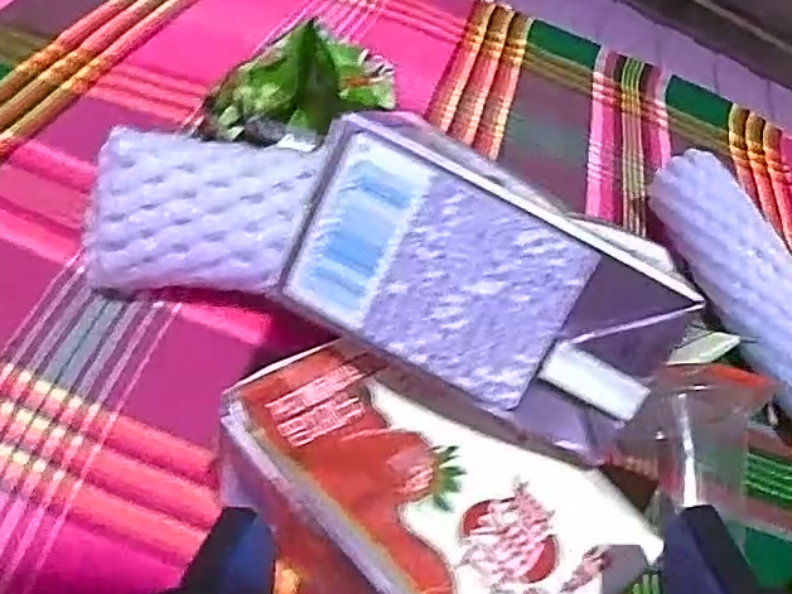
Operator: i wonder if the purple carton at x=423, y=251 is wider than 7 centimeters
Format: JSON
Robot: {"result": false}
Operator: How far into the scene is the purple carton at x=423, y=251, counting from the camera? I need it in cm. Format: JSON
Robot: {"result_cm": 13.2}
Operator: Find the distance between the strawberry carton at x=444, y=547 and the camera. I need it in cm. Format: JSON
Robot: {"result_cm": 12.5}
